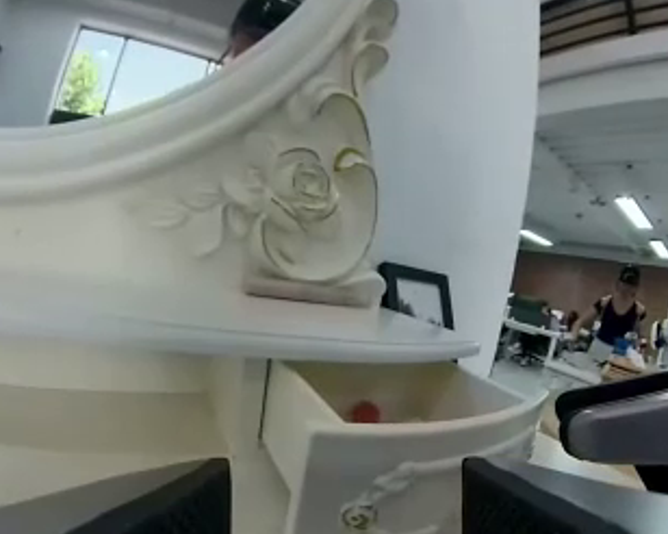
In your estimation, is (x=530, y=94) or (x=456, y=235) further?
(x=530, y=94)

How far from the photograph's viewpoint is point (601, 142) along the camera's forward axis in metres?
2.363

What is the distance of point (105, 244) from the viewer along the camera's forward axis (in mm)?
215

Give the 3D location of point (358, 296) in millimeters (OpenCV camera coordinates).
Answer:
(24, 28, 308)

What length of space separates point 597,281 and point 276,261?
205.56 inches

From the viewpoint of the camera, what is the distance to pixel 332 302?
0.294 metres

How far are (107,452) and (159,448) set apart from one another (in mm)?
30

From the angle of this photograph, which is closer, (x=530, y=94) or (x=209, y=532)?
(x=209, y=532)

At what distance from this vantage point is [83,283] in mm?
191

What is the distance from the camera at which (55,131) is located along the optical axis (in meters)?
0.179

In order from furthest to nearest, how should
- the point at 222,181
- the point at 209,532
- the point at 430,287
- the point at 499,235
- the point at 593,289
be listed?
the point at 593,289 → the point at 499,235 → the point at 430,287 → the point at 222,181 → the point at 209,532

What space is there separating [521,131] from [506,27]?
0.187 metres

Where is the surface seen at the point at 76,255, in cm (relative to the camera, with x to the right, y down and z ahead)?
(-18.7, -1.2, 20.6)

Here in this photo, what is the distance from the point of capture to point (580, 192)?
3.336 metres

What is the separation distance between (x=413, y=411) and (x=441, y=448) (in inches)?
5.45

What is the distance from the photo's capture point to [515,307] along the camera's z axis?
417.4cm

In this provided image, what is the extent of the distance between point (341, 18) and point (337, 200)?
0.560 ft

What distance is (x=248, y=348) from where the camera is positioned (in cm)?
14.5

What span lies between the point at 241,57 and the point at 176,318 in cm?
20.6

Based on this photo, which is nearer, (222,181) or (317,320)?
(317,320)

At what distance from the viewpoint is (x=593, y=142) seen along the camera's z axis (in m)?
2.428

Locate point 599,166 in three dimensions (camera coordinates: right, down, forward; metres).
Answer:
(2.756, -1.119, 2.823)

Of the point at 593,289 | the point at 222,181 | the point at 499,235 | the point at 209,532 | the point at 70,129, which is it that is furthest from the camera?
the point at 593,289
